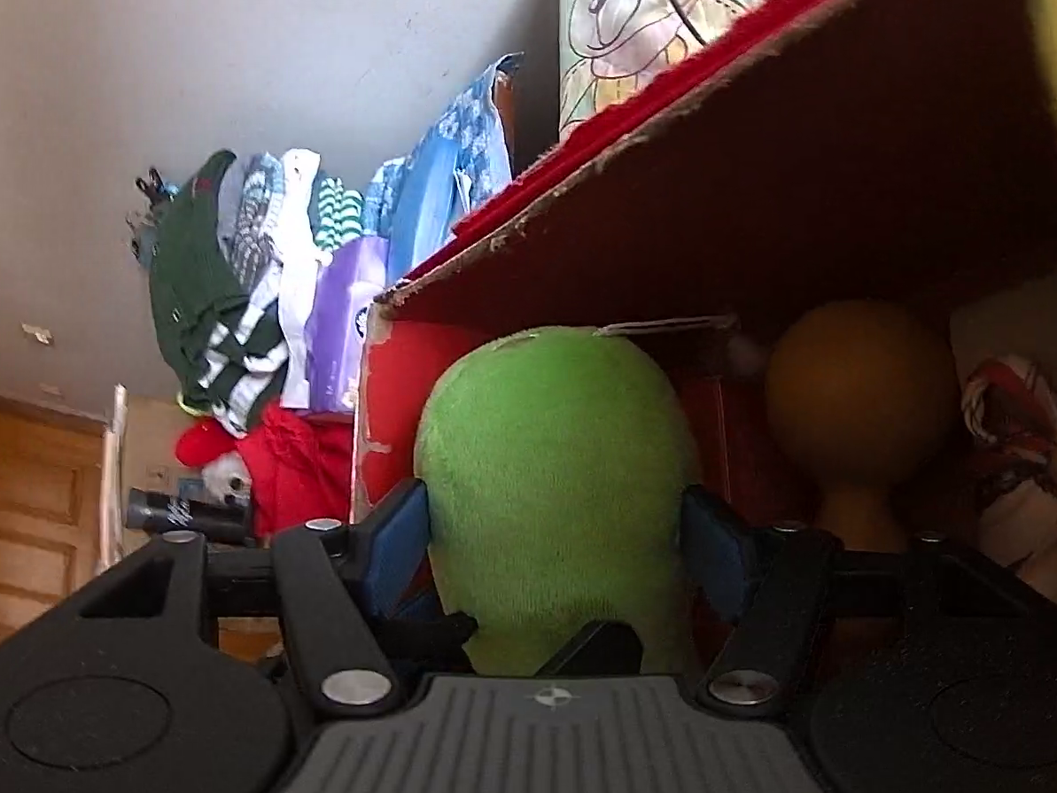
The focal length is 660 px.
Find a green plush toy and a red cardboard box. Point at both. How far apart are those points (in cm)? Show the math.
Green plush toy: pixel (555, 458), depth: about 12.2 cm
Red cardboard box: pixel (696, 112), depth: about 11.9 cm
Gap in the image plane: about 7.1 cm
Depth gap = 12.2 - 11.9 = 0.3 cm
Distance = sqrt(gap in the image plane^2 + depth gap^2) = sqrt(7.1^2 + 0.3^2) = 7.1 cm
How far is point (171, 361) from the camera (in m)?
0.631
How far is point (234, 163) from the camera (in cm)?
62.2
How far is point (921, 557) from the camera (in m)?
0.078
